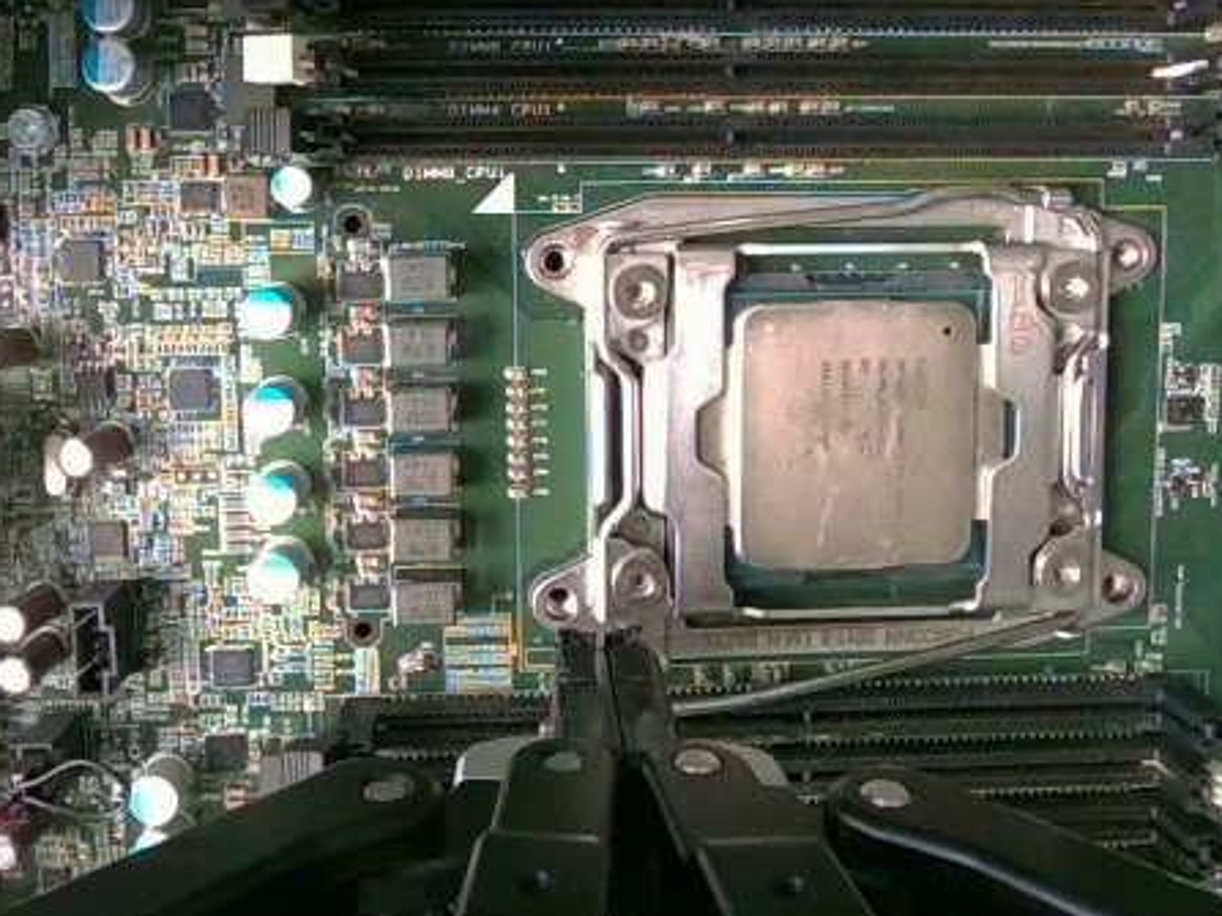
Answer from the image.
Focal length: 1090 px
Q: What's the camera depth reading for the cpu near <857, 433>? (Unit: centimetres)
A: 17.2
Q: the cpu near <857, 433>, width
(Unit: centimetres)
A: 4.0
